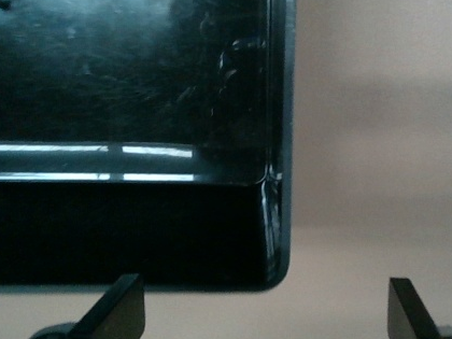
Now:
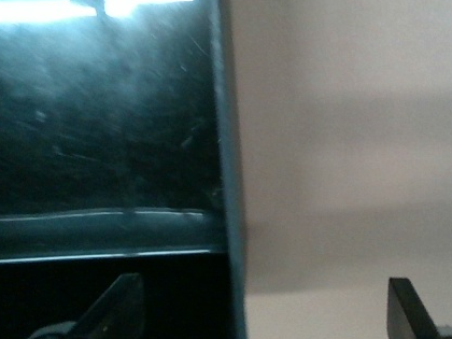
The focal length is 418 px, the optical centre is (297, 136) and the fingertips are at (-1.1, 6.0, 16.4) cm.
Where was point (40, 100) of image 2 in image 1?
[71, 16]
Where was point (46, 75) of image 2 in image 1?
out of view
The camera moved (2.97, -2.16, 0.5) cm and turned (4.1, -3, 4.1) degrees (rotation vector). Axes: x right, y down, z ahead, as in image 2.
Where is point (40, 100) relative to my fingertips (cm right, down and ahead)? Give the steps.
Match in image 1: (71, 16)
Lens distortion: small
Without the rotation = (71, 16) rotated by (-4.1, 3, -4.1) degrees = (95, 65)
Parallax in x = 95 − 40 = 55 px
Pixels from centre = 95 − 297 = -202 px
Depth = (focal length × move right − pixels from centre × move ahead) ÷ parallax = (418 × 2.97 − (-202) × 0.5) ÷ 55 = (1241.46 − (-101)) ÷ 55 = 1342.46 ÷ 55 = 24.4 cm
Right of the camera ≈ -15.2 cm
Down from the camera ≈ -2.1 cm
Offset = (right, down, depth) − fingertips = (-15.2, -2.1, 24.4) − (-1.1, 6.0, 16.4) = (-14.1, -8.1, 8.0) cm
Between the fingers? no
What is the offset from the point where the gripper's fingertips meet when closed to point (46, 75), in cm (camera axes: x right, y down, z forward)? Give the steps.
Match in image 1: out of view, so can't triangulate
Estimated depth ≈ 23.8 cm
Right of the camera = (x − centre x) × depth ÷ focal length = (46 − 297) × 23.8 ÷ 418 = -14.3 cm
Down from the camera = (y − centre y) × depth ÷ focal length = (75 − 136) × 23.8 ÷ 418 = -3.5 cm
Offset = (right, down, depth) − fingertips = (-14.3, -3.5, 23.8) − (-1.1, 6.0, 16.4) = (-13.2, -9.5, 7.4) cm
Between the fingers? no
